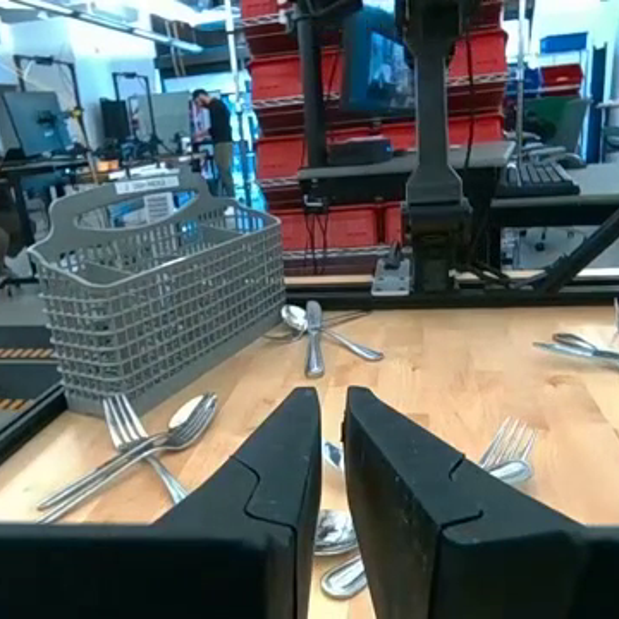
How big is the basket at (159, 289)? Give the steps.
Real span ≈ 21.8 cm
Edges: (139, 179), (189, 380)
Span in pixels = √((189 − 139)² + (380 − 179)²) = 207 px
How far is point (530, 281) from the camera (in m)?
0.74
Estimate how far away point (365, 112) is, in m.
1.34
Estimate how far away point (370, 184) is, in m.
1.36
